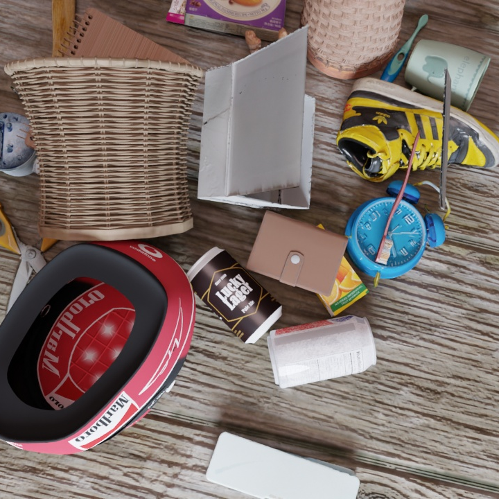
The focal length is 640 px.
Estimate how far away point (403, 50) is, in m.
0.95
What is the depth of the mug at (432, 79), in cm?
92.5
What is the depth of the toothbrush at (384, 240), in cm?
85.0
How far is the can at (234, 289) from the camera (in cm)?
86.3
